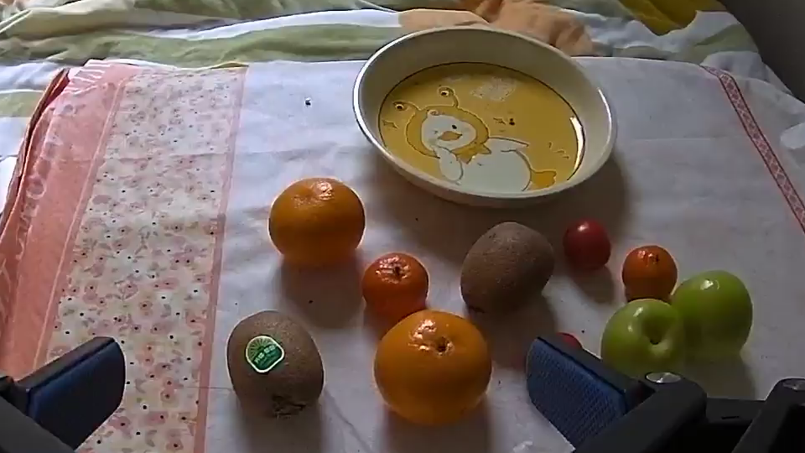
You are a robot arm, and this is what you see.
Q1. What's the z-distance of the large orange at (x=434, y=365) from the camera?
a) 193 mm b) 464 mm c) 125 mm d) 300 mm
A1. d

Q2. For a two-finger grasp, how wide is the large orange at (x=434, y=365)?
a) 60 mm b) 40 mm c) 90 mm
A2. a

